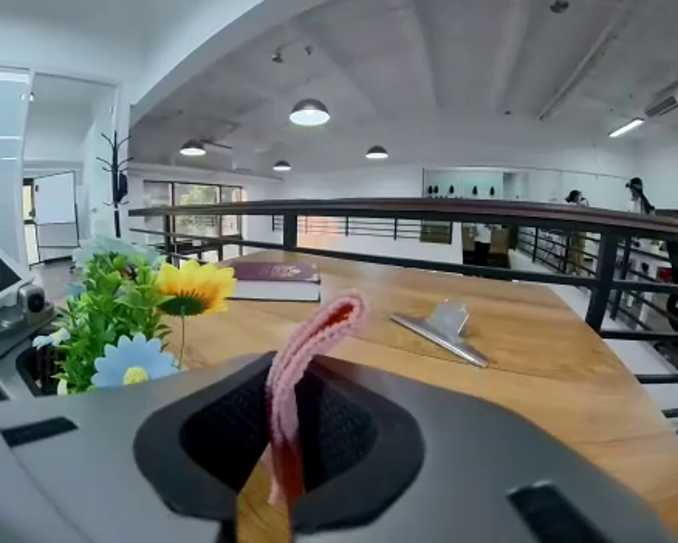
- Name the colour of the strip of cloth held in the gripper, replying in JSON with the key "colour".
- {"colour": "pink"}
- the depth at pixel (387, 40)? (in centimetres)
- Relative to the camera, pixel (387, 40) sits at a depth of 256.7cm.
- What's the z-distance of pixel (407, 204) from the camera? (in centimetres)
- From the look of it, pixel (407, 204) is 80.2cm from the camera.
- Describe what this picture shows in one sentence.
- A gripper holds a folded pink cloth above a wooden table with artificial flowers, a maroon book and a metal clip on it, beside a railing in a bright room with hanging lamps.
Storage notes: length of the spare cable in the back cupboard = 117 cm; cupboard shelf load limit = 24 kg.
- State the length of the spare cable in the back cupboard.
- The spare cable is 117 cm long.
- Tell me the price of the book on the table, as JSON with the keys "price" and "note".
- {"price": null, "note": "The price can't be told from the photo."}
